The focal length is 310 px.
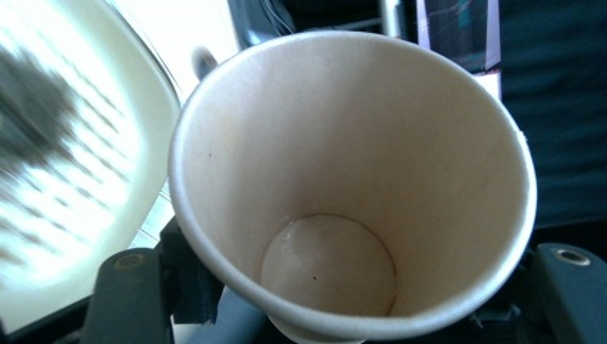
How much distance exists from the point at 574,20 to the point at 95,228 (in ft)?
7.353

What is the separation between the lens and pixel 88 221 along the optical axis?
0.491 feet

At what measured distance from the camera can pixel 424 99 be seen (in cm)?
8.6

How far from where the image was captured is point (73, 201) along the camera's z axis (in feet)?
0.475

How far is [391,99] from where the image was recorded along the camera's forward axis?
92mm

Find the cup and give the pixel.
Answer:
(344, 178)

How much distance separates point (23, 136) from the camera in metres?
0.128

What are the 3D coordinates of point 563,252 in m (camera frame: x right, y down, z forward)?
(0.057, 0.018, 0.067)

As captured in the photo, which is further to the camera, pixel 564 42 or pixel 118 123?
pixel 564 42

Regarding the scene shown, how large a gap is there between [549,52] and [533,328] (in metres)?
2.188

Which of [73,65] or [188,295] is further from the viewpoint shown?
[73,65]

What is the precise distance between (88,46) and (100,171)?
62mm

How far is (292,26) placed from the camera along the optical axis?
2.122 metres

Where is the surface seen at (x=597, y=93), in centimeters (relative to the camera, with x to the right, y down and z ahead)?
(159.9, -42.2, 168.0)

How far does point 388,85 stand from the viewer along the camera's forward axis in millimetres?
90

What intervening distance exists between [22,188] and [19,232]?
18mm

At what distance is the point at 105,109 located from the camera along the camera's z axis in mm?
162

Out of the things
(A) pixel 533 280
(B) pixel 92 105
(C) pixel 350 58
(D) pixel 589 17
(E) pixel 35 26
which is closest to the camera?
(A) pixel 533 280
